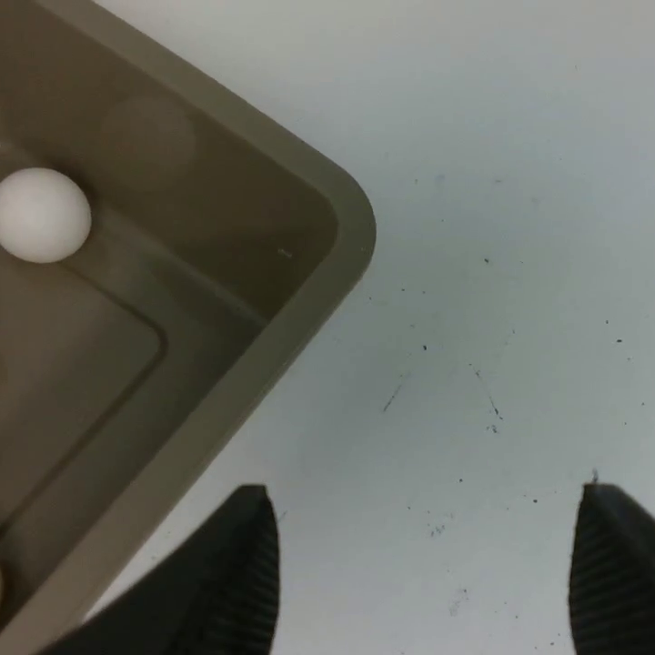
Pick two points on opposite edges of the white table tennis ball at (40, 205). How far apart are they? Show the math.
Physical span ≈ 3.9 cm
Edge pixels: (40, 168), (40, 262)
Apparent span = 262 − 168 = 94 px
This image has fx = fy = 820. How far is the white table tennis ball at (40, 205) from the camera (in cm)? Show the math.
Depth = focal length × physical span / apparent span = 820 × 3.9 / 94 = 34.0 cm
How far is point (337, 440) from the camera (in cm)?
36.4
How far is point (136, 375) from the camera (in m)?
0.36
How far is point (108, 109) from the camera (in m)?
0.34
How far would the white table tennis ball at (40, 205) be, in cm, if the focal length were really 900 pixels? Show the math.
Depth = focal length × physical span / apparent span = 900 × 3.9 / 94 = 37.3 cm
